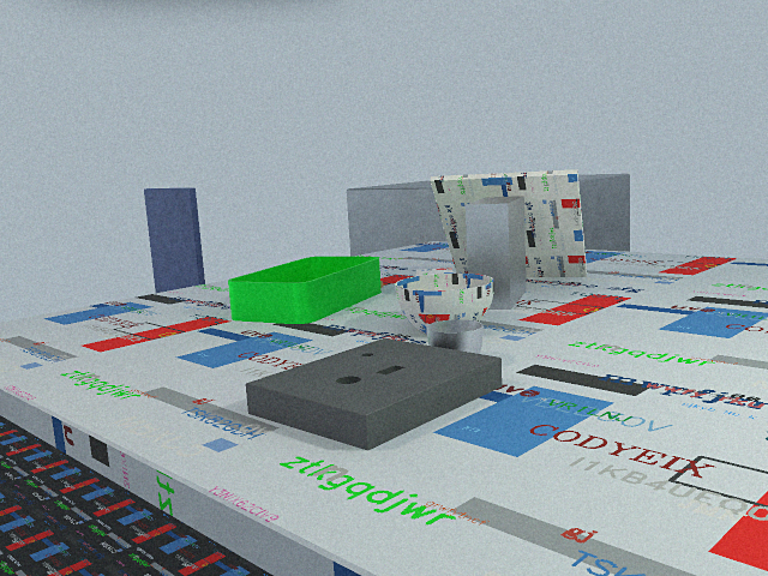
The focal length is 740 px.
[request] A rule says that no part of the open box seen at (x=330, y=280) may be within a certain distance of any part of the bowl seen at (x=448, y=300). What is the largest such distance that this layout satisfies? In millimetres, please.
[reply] 108 mm.
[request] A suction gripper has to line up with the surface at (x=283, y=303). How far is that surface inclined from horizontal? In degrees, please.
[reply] 90°.
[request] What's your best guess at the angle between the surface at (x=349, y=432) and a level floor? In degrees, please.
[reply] 90°.
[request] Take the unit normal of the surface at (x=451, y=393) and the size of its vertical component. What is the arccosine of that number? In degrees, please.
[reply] 90°.
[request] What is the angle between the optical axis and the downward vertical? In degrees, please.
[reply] 80°.
